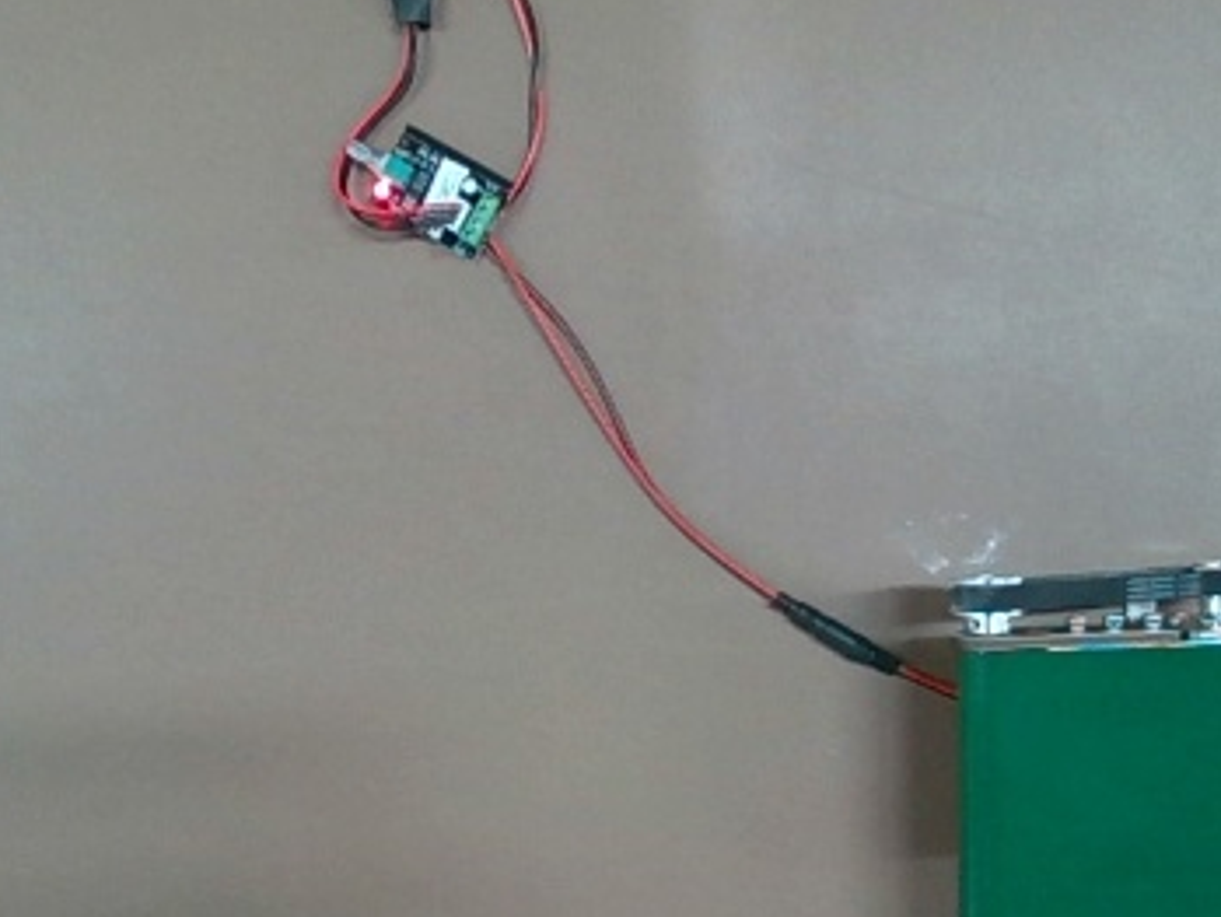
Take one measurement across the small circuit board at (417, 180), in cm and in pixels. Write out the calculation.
Actual size ≈ 5.2 cm
Edges: (378, 158), (490, 222)
Apparent size = √((490 − 378)² + (222 − 158)²) = 129 px
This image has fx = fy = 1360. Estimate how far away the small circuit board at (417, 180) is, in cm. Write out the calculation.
Depth = focal length × actual size ÷ apparent size = 1360 × 5.2 ÷ 129 = 54.8 cm
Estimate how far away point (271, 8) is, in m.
0.55
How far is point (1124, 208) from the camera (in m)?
0.55
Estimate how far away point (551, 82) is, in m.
0.55
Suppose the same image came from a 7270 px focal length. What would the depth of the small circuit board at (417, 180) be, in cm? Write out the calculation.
Depth = focal length × actual size ÷ apparent size = 7270 × 5.2 ÷ 129 = 293.1 cm
